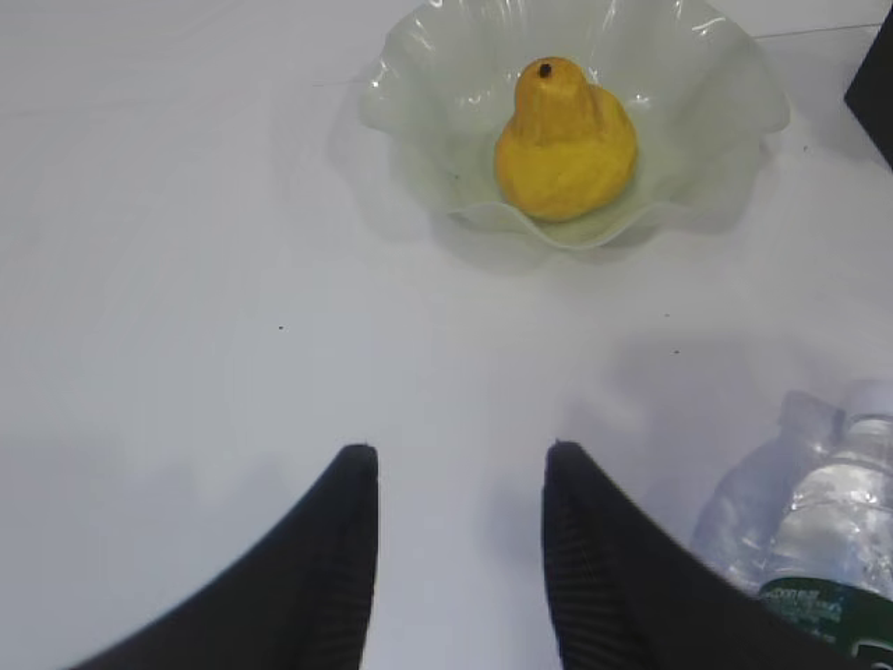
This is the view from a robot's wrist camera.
the yellow pear width, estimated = 68 millimetres
closest to lens, the yellow pear or the wavy pale green plate = The yellow pear
the wavy pale green plate at pixel (420, 71) distance from the yellow pear at pixel (565, 141) = 117 millimetres
